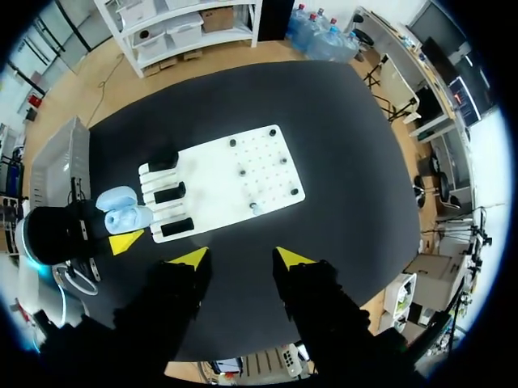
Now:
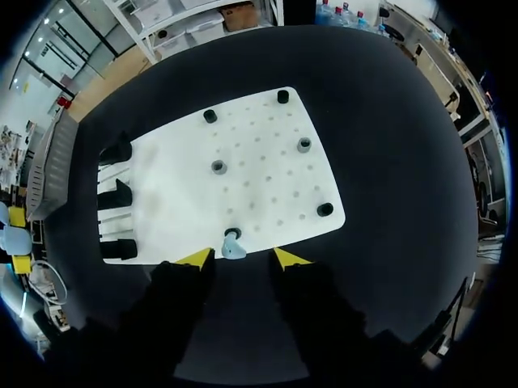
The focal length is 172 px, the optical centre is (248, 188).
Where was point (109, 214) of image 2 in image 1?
[163, 205]
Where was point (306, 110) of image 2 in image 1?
[284, 139]
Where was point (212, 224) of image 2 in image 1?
[241, 202]
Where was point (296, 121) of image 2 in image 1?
[279, 147]
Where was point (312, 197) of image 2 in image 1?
[288, 186]
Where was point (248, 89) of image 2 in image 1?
[251, 124]
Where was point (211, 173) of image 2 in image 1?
[237, 176]
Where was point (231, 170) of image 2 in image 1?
[248, 174]
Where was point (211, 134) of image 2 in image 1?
[234, 154]
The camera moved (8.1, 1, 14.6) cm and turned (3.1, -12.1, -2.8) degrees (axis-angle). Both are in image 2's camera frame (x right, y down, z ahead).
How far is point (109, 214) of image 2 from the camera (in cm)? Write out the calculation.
Match in image 1: (163, 205)
Lens distortion: too large to triangulate
Depth by eye ≈ 17.2 cm
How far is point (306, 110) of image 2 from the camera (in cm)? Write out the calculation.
Match in image 1: (284, 139)
Lens distortion: too large to triangulate
Depth by eye ≈ 16.8 cm
